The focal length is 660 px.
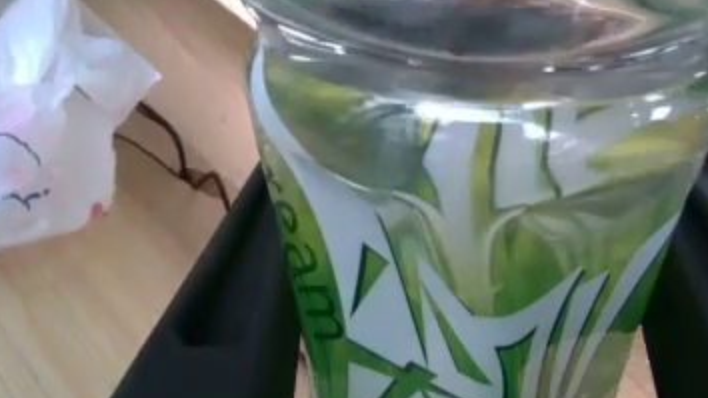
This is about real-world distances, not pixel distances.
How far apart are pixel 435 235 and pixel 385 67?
0.069ft

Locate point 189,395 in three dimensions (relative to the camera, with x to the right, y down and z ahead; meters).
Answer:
(-0.018, 0.022, 0.078)

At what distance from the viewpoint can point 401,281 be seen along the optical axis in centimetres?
8.5

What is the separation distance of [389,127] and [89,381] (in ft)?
1.024

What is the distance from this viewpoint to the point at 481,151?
7.4cm

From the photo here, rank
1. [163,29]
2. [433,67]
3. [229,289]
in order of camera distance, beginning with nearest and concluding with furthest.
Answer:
[433,67]
[229,289]
[163,29]

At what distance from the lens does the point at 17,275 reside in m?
0.377

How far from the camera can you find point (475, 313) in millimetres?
84

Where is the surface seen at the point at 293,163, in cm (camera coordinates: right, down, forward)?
(-0.7, -0.4, 8.4)

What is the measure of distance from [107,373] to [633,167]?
32.9 centimetres

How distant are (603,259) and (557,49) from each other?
2.9 cm

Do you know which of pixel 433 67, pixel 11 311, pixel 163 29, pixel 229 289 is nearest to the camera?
pixel 433 67

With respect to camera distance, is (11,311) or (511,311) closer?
(511,311)

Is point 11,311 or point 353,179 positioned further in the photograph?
point 11,311

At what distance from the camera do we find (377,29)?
0.076m

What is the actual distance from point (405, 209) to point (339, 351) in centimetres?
2.7

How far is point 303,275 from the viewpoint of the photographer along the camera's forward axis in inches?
3.67

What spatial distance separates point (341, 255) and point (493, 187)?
2.2cm

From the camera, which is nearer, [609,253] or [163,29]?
[609,253]

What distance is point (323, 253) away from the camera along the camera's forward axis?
8.8cm

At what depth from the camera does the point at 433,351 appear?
0.088m

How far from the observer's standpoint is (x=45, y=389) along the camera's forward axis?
1.058 ft

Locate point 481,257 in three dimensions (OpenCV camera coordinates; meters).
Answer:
(0.016, 0.007, 0.080)
